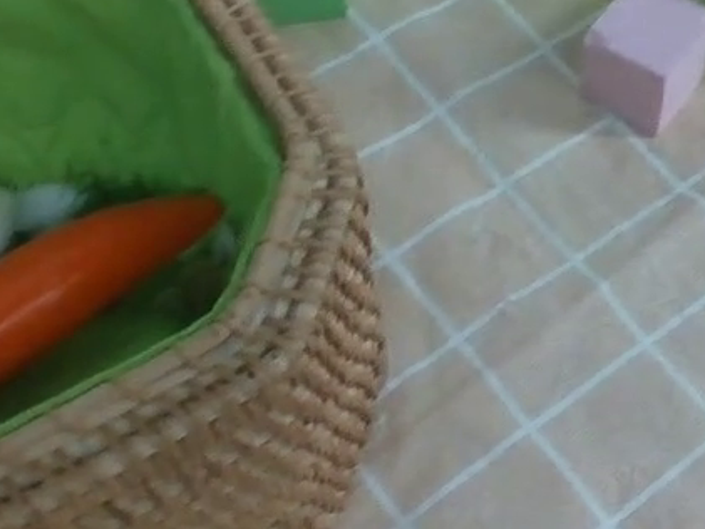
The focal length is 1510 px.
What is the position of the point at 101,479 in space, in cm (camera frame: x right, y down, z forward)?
(-5.5, 4.8, 36.1)

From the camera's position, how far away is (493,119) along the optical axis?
0.539 m

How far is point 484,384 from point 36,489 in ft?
0.555

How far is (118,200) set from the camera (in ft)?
1.631

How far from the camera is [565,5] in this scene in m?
0.562

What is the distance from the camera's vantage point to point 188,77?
1.429 feet

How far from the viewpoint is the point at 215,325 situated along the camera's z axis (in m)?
0.366

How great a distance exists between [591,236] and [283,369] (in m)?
0.174

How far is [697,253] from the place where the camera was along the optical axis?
503 mm

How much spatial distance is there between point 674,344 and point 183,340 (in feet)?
0.615

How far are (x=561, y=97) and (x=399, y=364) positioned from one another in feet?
0.391

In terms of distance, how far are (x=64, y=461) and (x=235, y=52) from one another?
0.113 metres

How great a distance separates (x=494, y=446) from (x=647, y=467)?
48 millimetres

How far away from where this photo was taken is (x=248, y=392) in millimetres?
367

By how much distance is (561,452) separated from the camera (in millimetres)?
473

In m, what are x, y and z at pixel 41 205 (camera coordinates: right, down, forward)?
(-0.094, -0.019, 0.491)

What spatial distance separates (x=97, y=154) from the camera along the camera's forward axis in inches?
19.34

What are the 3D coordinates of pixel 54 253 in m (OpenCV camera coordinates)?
(-0.084, -0.004, 0.458)
